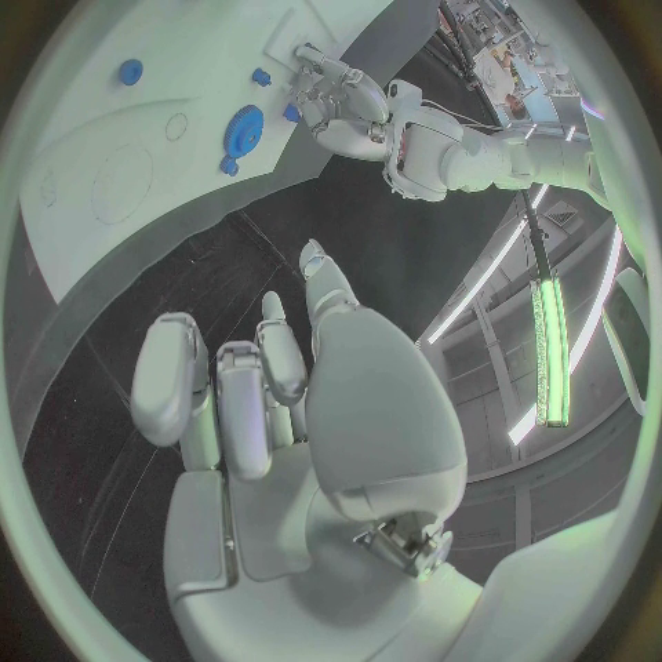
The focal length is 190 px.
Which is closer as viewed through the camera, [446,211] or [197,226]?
[197,226]

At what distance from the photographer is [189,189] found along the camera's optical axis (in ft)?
0.550

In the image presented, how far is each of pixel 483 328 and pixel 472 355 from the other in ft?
1.277

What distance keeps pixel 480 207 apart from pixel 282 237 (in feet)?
4.299

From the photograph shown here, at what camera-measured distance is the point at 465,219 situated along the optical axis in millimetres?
937

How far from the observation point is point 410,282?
3.611ft

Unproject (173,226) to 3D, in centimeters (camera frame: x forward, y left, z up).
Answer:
(18.3, 20.1, 11.0)

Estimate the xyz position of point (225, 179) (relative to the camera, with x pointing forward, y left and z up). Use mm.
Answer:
(221, 149, 181)

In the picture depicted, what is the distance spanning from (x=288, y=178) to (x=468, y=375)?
3141 millimetres

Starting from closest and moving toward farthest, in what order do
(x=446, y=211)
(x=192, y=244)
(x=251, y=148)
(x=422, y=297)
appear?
1. (x=251, y=148)
2. (x=192, y=244)
3. (x=446, y=211)
4. (x=422, y=297)

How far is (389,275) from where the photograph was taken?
1063mm

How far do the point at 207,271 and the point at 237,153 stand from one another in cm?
57.3

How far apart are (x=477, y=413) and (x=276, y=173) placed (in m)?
3.205

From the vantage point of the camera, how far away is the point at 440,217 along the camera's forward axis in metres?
0.922

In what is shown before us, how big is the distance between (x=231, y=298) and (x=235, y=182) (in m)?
0.522

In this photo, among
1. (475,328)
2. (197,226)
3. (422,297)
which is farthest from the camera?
(475,328)

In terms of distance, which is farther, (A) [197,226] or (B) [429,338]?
(B) [429,338]

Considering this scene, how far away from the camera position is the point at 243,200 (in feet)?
1.048

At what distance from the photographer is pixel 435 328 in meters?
2.363

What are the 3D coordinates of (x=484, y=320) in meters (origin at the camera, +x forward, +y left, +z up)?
(2.171, -2.380, 0.118)

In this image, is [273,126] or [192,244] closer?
[273,126]

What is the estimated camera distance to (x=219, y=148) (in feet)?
0.539

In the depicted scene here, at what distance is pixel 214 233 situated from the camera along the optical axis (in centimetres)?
62.9
